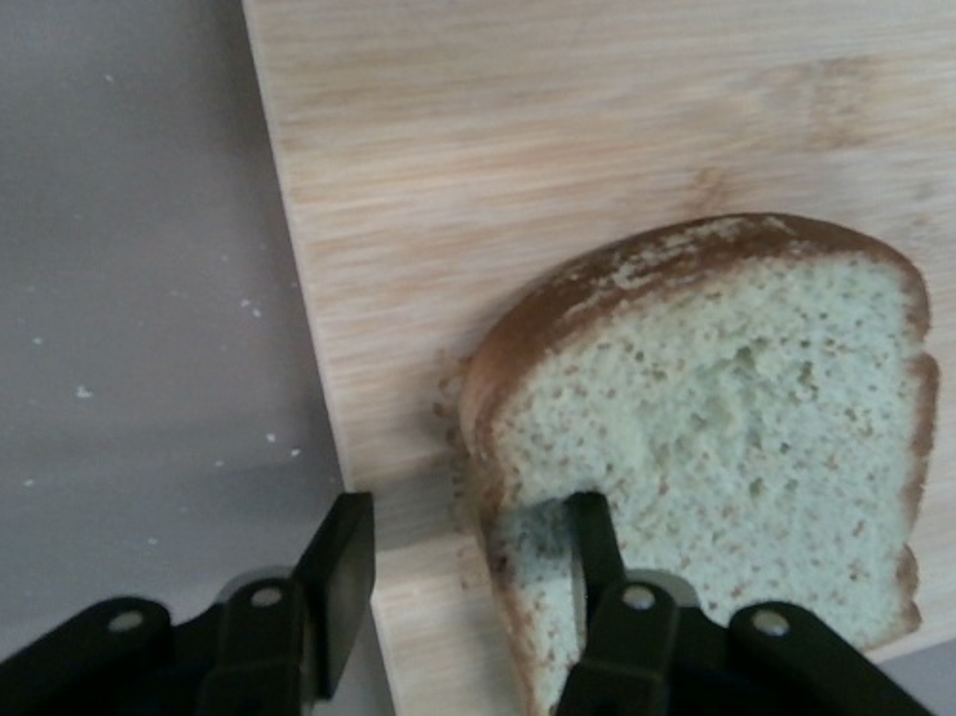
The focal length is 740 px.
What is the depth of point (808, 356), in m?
0.149
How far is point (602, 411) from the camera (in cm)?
14.4
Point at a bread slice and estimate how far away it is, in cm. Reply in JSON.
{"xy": [726, 375], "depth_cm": 14.7}
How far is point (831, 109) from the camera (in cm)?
14.9
